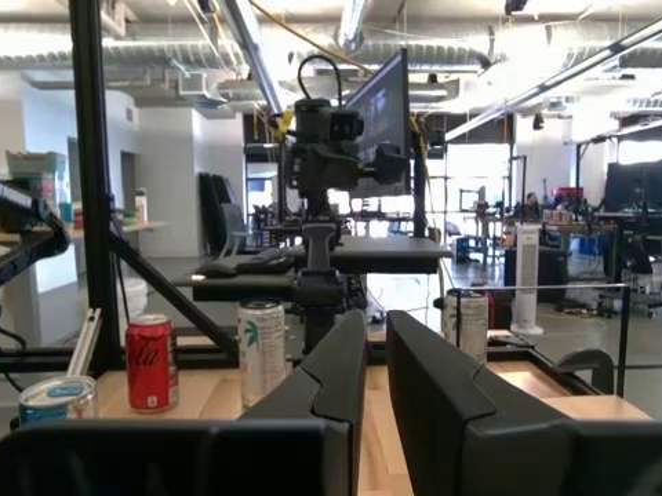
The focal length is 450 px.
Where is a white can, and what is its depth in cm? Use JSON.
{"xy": [259, 314], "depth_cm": 53.3}
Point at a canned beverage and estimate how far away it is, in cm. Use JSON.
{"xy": [152, 371], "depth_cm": 58.0}
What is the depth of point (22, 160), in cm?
220.0
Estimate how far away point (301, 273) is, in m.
0.76
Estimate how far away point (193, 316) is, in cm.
74.4
